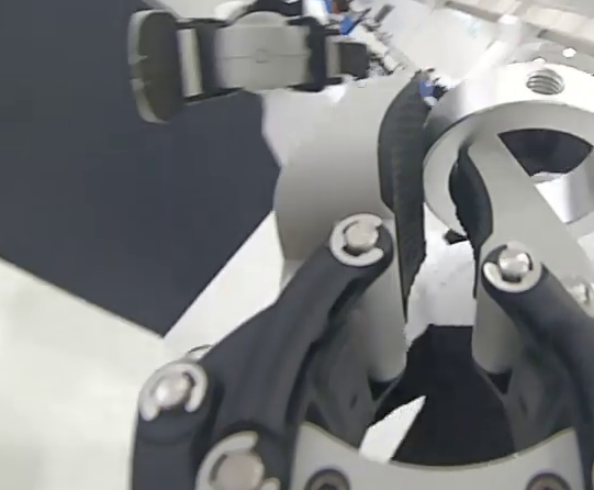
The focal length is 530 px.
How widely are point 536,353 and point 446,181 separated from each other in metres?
0.05

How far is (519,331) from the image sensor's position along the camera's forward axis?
80 millimetres

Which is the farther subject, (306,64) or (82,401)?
(82,401)

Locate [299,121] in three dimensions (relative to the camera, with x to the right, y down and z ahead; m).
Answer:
(0.000, -0.109, 0.477)

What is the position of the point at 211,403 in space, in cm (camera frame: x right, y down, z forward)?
(-1.1, 2.0, 7.9)

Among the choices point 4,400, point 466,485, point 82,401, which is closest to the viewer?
point 466,485

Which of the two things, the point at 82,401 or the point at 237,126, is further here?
the point at 237,126

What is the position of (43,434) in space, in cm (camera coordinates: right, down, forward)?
(-20.5, 15.2, 52.6)

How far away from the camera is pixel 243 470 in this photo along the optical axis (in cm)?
6.8

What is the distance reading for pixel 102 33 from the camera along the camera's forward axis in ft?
3.47

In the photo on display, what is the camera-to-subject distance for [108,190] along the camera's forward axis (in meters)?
1.23

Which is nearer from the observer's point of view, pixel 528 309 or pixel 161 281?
pixel 528 309

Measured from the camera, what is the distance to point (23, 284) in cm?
63.1

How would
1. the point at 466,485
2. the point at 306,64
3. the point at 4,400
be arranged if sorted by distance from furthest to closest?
the point at 4,400 > the point at 306,64 > the point at 466,485

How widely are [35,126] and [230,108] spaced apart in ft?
1.23

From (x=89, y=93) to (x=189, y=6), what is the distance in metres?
0.26

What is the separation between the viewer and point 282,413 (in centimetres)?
7.1

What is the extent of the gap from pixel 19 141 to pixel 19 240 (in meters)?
0.23

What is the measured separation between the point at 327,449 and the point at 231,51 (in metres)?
0.30

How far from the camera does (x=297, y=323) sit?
0.258 feet

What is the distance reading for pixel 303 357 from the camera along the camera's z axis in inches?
2.98

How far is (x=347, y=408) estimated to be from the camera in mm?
89

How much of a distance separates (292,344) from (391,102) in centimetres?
5.6
